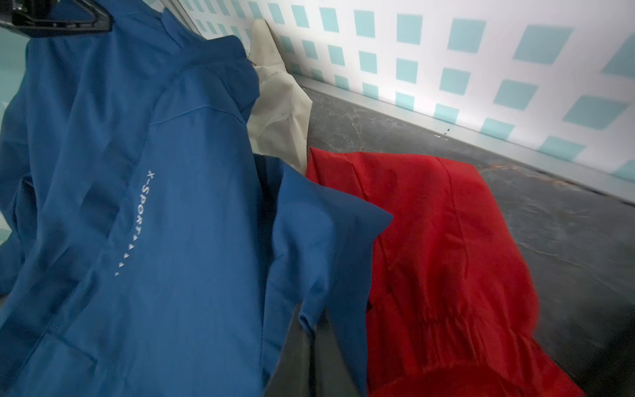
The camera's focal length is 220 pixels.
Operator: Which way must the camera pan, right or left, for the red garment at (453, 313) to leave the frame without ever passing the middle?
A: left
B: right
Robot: A
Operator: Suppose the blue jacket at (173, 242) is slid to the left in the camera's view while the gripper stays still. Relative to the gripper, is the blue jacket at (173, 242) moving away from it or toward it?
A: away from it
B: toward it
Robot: A
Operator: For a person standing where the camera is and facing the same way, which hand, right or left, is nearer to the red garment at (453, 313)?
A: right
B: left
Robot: A
